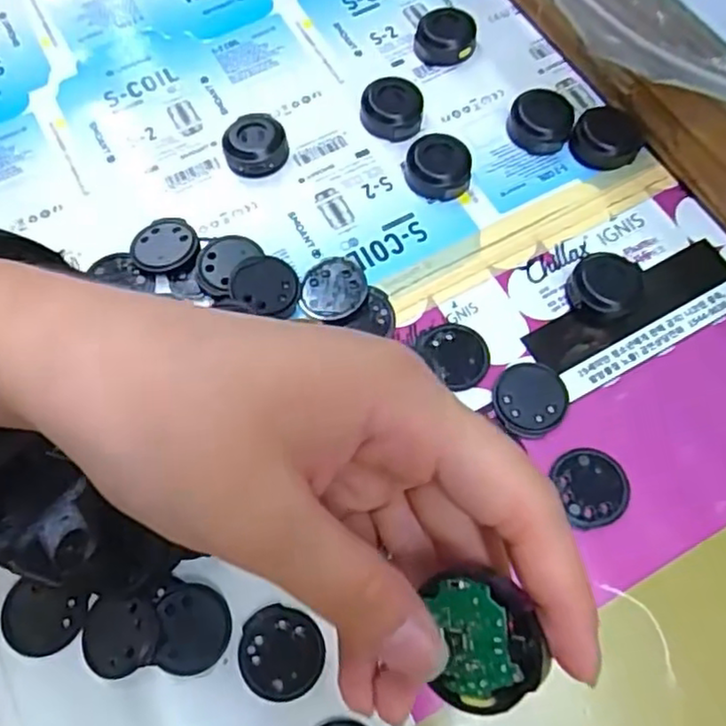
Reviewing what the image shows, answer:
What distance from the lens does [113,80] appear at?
1.124 feet

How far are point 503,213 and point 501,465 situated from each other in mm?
201

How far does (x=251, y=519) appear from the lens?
0.12 metres

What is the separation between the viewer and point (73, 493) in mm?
188

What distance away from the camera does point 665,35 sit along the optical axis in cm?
27.3

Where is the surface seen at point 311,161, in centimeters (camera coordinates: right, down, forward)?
(-2.5, -9.6, 31.9)

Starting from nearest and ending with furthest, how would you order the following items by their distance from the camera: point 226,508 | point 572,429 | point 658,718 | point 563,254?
point 226,508 < point 658,718 < point 572,429 < point 563,254

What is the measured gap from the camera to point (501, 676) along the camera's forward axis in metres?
0.14

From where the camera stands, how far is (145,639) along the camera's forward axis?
23.2 centimetres

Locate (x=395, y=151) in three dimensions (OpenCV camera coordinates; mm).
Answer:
(15, -101, 320)

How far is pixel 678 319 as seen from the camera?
283mm

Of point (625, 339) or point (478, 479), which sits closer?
point (478, 479)

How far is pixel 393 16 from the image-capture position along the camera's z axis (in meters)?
0.36

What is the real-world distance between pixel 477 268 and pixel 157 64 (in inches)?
7.77

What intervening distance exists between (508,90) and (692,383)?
0.17 m

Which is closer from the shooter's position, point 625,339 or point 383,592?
point 383,592

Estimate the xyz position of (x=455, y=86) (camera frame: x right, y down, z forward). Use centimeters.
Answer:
(4.6, -13.8, 33.6)

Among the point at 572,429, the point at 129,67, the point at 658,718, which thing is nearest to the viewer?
the point at 658,718

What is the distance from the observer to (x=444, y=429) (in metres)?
0.13

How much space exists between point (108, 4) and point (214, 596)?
31.5 centimetres

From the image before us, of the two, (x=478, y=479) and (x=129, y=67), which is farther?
(x=129, y=67)

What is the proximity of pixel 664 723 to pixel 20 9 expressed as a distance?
444 millimetres

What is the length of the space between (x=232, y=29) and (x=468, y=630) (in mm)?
327
